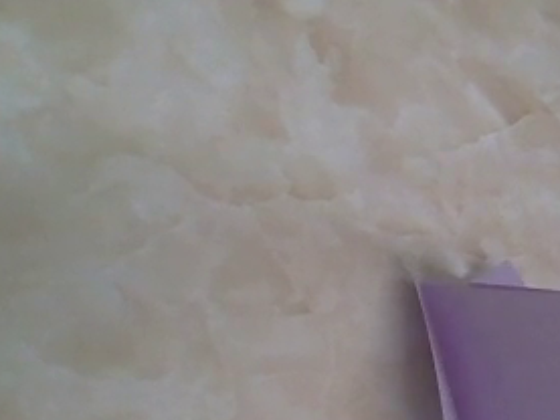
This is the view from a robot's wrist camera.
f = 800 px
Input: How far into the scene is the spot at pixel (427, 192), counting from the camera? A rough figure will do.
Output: 32 centimeters
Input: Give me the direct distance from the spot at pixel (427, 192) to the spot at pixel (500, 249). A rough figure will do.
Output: 4 centimeters
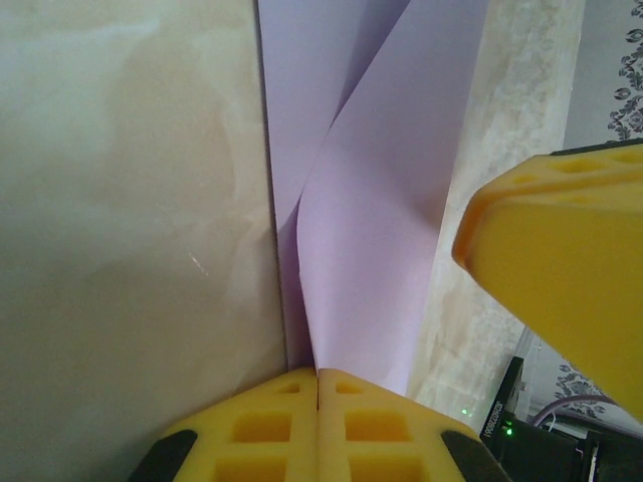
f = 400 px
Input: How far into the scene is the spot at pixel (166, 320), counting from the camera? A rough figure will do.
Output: 6 centimeters
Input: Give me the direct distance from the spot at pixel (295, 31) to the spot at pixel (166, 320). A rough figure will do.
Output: 6 centimeters
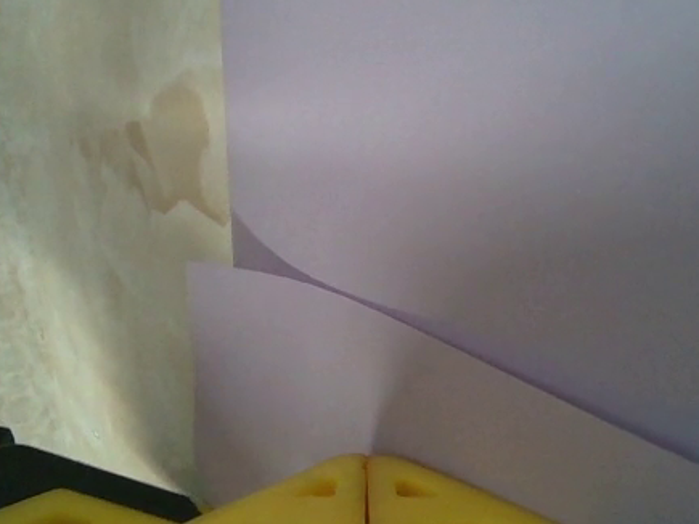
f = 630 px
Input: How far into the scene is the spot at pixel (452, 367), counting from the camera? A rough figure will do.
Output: 8 centimeters
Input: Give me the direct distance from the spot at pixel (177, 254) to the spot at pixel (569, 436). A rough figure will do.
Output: 10 centimeters
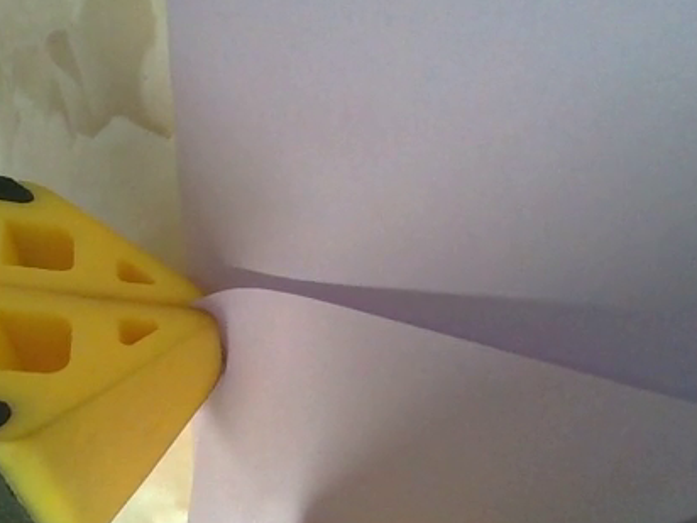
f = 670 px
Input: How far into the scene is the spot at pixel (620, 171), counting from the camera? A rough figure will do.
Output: 6 centimeters
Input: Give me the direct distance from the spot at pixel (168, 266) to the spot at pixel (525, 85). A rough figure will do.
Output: 7 centimeters
